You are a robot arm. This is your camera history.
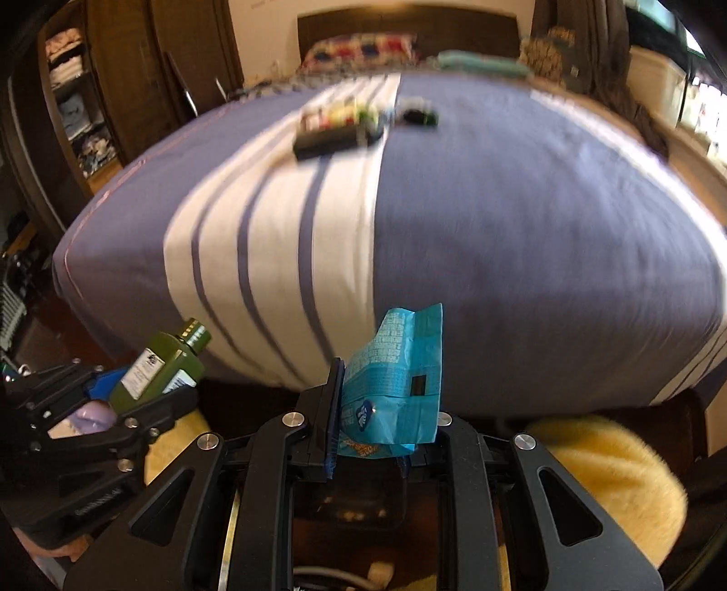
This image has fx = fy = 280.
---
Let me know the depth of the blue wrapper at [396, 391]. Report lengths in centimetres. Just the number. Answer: 7.2
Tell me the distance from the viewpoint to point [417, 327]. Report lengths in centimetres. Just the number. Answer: 8.5
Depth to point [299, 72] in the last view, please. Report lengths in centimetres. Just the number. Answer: 120.9
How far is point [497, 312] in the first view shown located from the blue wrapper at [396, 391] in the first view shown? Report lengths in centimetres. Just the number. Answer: 12.8
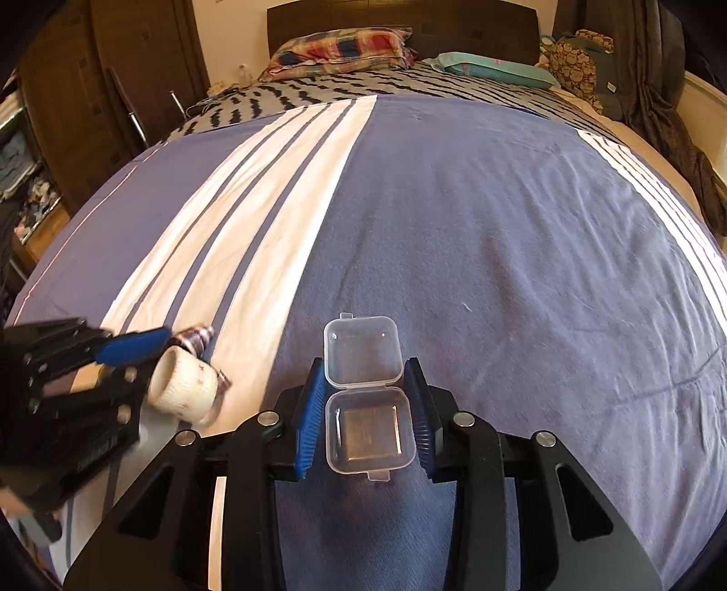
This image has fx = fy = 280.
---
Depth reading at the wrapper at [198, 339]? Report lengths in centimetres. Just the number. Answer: 14.1
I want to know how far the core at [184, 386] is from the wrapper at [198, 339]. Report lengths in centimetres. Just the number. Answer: 4.3
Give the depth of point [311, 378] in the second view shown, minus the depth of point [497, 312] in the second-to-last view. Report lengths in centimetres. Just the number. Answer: -6.7
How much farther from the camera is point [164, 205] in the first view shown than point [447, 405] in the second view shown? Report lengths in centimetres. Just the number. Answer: 16.9
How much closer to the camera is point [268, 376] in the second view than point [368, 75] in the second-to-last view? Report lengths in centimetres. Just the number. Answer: 74.7
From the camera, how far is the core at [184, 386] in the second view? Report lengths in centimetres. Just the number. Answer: 10.4
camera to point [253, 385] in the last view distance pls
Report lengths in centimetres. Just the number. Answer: 13.0
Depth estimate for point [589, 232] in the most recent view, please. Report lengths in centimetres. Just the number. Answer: 19.0
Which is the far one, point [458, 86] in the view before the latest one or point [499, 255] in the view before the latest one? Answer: point [458, 86] in the view before the latest one
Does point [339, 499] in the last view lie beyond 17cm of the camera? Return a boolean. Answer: False
